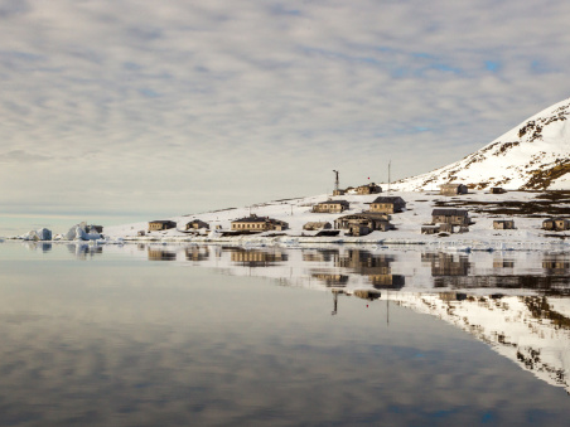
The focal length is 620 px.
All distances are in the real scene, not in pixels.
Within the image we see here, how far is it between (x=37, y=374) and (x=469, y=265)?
46787mm

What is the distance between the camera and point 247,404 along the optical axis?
12.4 meters

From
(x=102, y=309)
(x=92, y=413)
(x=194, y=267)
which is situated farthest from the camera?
(x=194, y=267)

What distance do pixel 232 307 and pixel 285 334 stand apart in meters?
6.94

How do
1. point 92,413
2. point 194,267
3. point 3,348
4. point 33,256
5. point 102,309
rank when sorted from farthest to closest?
point 33,256 → point 194,267 → point 102,309 → point 3,348 → point 92,413

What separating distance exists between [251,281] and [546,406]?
93.7 feet

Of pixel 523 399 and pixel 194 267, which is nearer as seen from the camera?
pixel 523 399

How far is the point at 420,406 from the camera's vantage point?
1226cm

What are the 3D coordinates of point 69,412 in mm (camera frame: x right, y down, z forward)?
(-4033, 3750, 11919)

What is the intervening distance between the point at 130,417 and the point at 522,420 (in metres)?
7.29

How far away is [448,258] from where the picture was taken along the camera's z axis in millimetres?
66681

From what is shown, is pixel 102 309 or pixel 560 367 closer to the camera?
pixel 560 367

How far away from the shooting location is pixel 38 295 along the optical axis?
31.8m

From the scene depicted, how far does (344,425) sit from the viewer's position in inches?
437

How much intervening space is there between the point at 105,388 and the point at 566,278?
35.8 m

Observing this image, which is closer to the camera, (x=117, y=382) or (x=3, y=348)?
(x=117, y=382)

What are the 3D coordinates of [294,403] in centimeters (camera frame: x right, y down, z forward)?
(19, 383, 1247)

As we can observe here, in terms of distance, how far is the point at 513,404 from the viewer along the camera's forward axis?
40.6 feet

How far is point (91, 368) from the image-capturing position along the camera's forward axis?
15642 mm

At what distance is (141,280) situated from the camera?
40.7 meters

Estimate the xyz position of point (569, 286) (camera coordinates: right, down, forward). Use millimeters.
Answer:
(16780, 4326, 35688)

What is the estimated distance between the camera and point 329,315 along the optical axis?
24.7 metres

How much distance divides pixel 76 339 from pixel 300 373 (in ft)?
26.8
